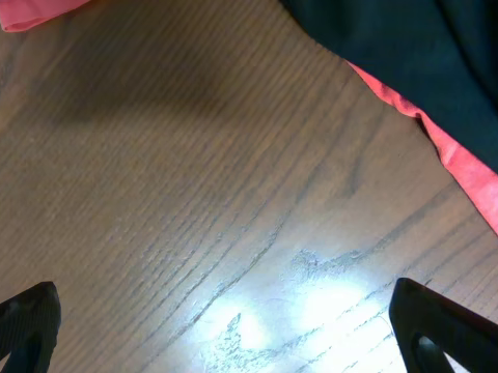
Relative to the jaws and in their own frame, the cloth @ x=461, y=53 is 5.1 inches to the right, 2.4 inches up and 4.8 inches forward.
